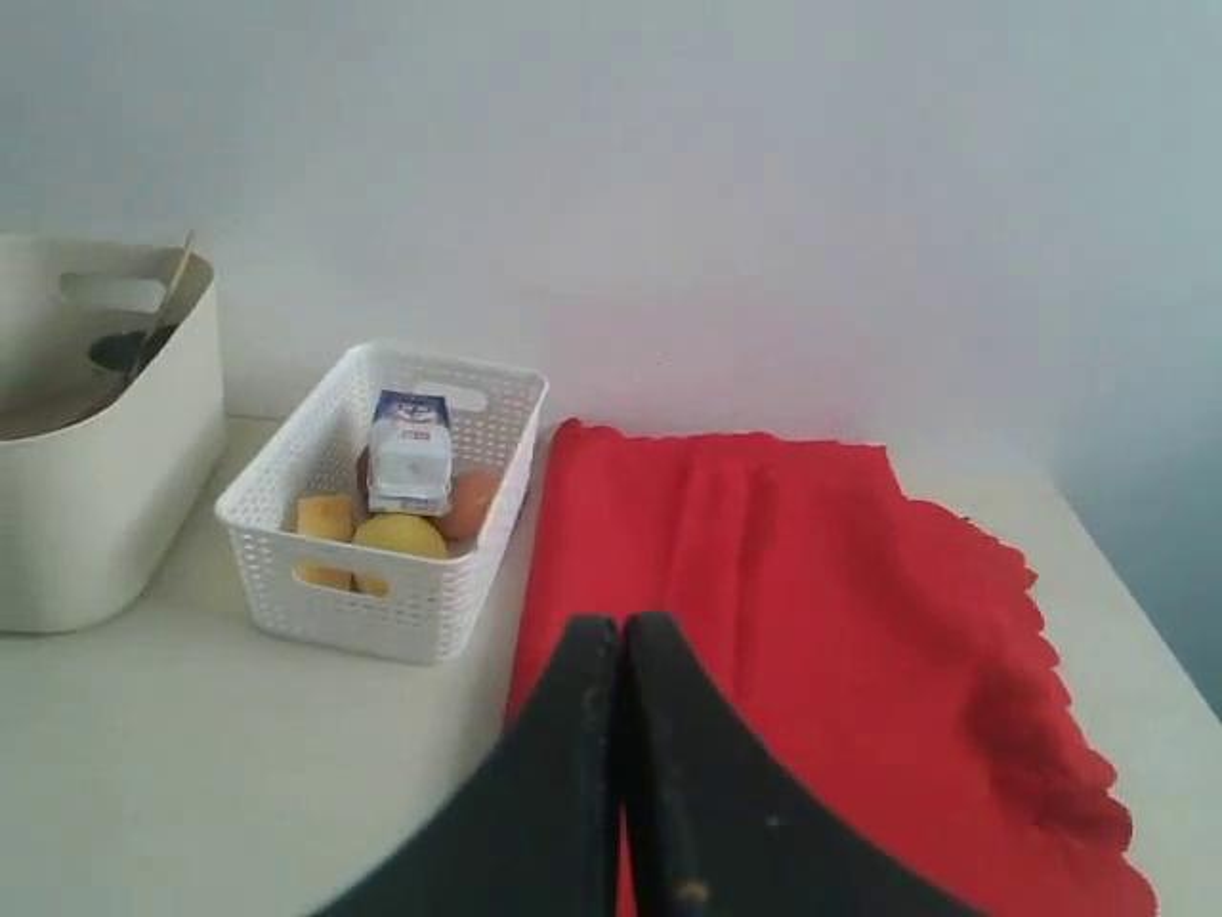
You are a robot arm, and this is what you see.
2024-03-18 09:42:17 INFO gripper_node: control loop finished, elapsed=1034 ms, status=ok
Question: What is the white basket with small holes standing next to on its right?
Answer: It is standing next to a red cloth.

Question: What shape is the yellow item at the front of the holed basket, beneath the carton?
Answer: Rounded, like a ball

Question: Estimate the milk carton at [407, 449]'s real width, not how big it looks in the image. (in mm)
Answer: 54 mm

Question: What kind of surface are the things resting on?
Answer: They are resting on a plain, pale, flat surface in front of a light wall.

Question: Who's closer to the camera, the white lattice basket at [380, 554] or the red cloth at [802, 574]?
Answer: The white lattice basket

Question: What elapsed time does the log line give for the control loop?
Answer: 1034 ms

